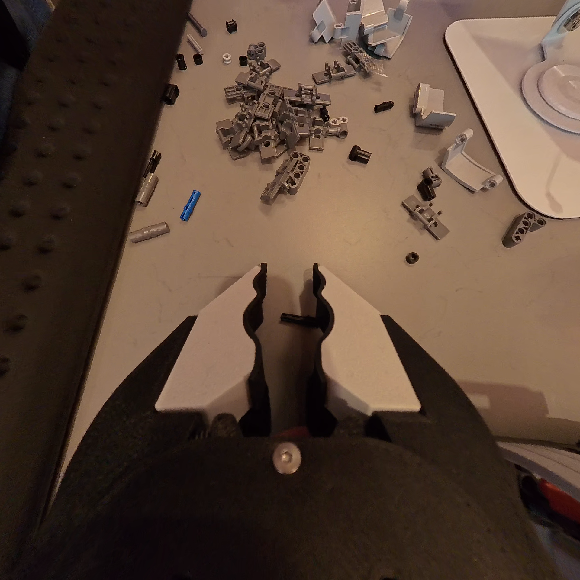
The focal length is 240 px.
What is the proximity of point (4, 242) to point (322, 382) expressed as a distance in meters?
0.190

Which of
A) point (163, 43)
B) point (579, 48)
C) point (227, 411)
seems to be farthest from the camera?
point (579, 48)

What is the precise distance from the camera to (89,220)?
0.146 metres

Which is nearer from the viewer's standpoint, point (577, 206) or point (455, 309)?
point (455, 309)

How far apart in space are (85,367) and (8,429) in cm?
3.6

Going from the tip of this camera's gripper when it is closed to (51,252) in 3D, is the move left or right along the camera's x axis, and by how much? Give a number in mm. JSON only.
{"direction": "left", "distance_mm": 135}

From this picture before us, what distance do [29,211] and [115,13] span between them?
0.186 metres

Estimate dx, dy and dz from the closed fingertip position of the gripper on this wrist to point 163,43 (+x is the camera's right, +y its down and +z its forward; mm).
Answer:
(-104, -187, 47)

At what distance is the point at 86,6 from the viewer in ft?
0.649

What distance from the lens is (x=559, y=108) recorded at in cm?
20.4

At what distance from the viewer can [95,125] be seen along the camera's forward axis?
164 millimetres

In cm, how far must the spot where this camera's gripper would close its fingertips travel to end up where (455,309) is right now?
11.2

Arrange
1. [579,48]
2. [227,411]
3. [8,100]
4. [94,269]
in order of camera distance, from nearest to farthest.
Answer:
1. [227,411]
2. [94,269]
3. [8,100]
4. [579,48]

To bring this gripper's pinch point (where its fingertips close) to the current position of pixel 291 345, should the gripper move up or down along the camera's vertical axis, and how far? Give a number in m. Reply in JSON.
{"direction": "down", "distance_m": 0.049}

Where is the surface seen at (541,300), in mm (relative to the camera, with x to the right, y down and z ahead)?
(169, 7, 164)

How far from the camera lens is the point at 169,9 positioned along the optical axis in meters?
0.210

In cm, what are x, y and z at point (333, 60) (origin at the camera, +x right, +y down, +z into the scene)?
(4.0, -21.1, 22.3)

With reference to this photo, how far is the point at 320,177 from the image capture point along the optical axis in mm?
186

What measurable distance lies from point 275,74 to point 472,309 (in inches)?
9.81

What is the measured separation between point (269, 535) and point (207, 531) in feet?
0.033

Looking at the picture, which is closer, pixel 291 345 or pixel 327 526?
pixel 327 526

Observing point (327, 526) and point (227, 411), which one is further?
point (227, 411)

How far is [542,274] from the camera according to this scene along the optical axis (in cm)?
17.0

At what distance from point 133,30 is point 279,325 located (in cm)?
25.9

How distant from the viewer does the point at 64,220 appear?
14.3cm

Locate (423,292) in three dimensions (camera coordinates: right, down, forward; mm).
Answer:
(89, 2, 162)

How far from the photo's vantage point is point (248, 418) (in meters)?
0.136
